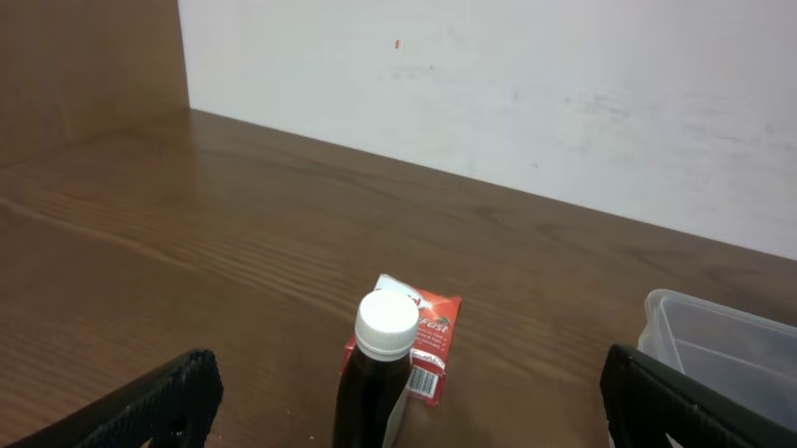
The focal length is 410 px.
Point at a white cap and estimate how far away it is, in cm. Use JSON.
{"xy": [386, 327], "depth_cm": 18.5}
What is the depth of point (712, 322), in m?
0.27
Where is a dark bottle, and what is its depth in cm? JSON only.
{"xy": [371, 390], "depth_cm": 19.6}
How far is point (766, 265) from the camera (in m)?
0.53
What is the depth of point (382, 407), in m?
0.20
